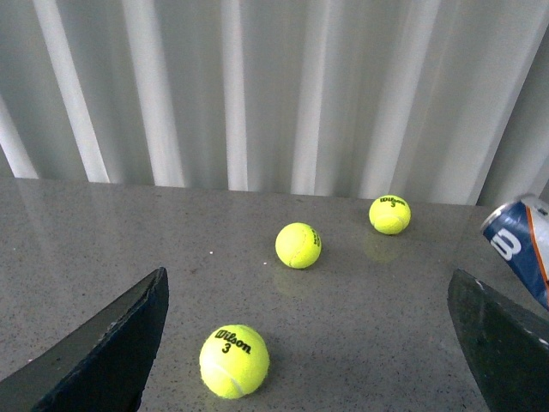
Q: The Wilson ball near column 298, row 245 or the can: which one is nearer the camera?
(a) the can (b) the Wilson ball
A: (a)
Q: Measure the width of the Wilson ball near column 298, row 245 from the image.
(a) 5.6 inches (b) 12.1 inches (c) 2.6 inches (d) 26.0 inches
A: (c)
